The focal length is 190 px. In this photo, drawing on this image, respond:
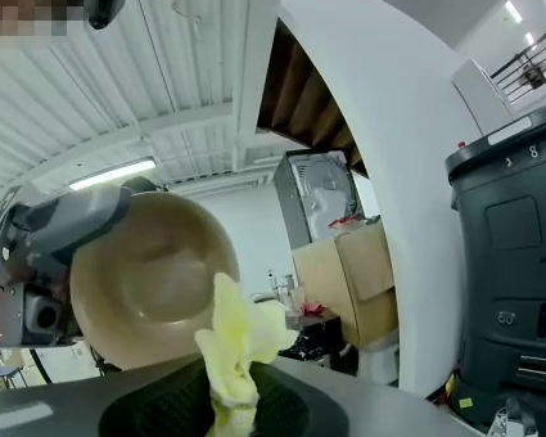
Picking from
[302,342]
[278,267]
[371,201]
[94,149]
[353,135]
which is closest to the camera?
[302,342]

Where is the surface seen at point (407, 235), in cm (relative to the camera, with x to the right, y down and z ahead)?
(49.0, 4.5, 65.8)

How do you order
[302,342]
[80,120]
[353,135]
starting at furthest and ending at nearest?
[80,120] → [353,135] → [302,342]

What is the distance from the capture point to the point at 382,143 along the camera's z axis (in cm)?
73.6

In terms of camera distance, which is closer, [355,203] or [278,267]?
[355,203]

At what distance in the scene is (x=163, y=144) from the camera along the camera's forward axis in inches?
91.73

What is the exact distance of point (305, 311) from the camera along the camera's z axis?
0.87m

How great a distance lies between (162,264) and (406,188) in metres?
0.85

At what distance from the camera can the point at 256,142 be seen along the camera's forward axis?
257.2 centimetres

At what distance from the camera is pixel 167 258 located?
127 mm

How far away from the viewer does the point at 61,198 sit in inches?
3.14

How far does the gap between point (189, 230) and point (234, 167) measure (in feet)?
9.85

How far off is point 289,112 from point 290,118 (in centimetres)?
12.5

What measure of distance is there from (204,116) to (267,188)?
197.2 centimetres

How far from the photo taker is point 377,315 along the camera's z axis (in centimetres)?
71.2

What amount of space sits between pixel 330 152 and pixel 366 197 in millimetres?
1146

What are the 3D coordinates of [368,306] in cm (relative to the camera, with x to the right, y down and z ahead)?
(39.4, 33.4, 70.8)

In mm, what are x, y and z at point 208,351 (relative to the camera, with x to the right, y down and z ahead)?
(-29, 64, 76)

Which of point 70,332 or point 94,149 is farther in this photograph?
point 94,149

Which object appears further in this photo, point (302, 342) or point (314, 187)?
point (314, 187)

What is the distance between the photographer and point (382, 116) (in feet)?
2.58

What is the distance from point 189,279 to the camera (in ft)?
0.42

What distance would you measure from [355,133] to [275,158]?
2.41 m
